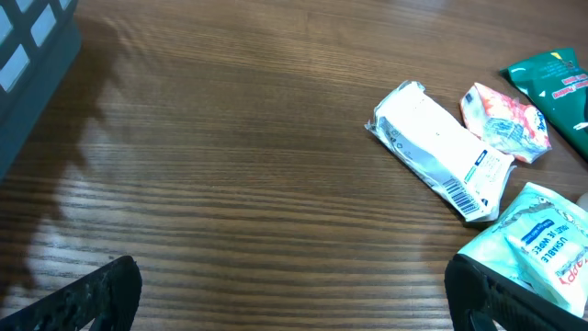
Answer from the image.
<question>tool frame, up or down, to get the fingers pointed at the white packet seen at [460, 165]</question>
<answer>down</answer>
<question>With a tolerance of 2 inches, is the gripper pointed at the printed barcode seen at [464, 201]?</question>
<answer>No</answer>
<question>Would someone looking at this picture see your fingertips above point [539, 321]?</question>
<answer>Yes</answer>
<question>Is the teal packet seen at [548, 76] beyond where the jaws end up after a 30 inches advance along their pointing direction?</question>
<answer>No</answer>
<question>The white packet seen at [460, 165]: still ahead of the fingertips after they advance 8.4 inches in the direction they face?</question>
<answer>No</answer>
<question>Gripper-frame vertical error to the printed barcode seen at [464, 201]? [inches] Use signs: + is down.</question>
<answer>+2.1</answer>
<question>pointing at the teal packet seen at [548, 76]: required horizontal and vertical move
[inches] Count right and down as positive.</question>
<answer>(+11.4, -0.6)</answer>
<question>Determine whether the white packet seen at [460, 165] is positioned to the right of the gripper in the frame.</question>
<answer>Yes</answer>
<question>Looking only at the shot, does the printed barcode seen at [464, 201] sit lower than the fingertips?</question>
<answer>No</answer>
